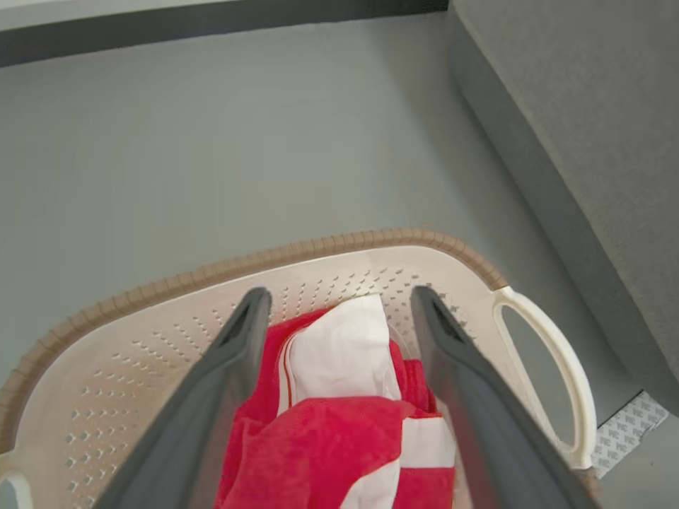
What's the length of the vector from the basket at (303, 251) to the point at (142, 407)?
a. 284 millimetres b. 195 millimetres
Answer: b
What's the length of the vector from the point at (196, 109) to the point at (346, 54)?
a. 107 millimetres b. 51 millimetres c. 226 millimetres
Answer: c
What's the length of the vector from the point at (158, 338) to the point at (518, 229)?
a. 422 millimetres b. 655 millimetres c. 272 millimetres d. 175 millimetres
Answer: a
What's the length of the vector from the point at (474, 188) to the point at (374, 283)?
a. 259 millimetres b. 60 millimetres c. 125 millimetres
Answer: a
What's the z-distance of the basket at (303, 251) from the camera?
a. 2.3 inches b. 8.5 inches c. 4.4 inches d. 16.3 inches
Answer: b
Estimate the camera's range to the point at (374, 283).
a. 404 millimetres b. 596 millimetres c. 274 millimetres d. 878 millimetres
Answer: c
